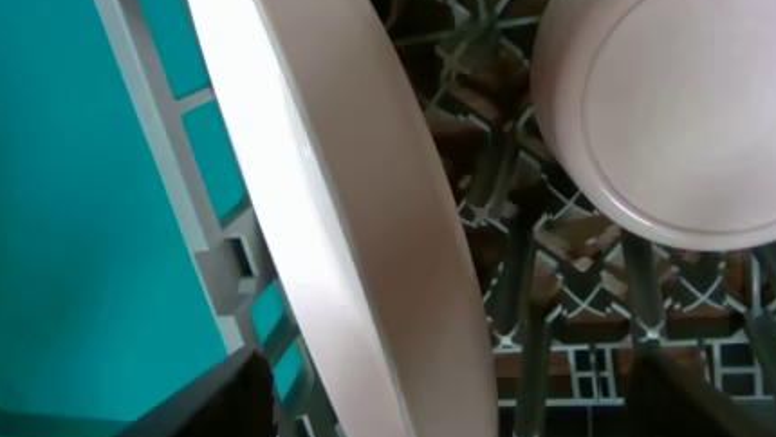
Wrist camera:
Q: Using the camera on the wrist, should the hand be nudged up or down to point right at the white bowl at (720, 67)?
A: up
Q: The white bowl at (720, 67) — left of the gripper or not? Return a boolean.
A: false
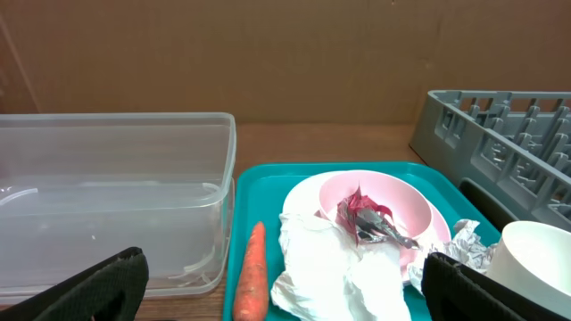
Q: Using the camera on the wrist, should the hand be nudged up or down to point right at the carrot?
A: down
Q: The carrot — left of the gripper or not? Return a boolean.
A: true
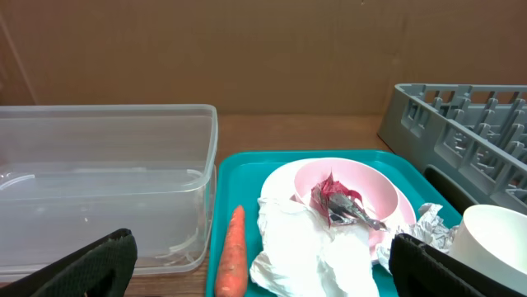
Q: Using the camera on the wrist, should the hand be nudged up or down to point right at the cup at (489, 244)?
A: down
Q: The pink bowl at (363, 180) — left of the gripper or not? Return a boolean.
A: false
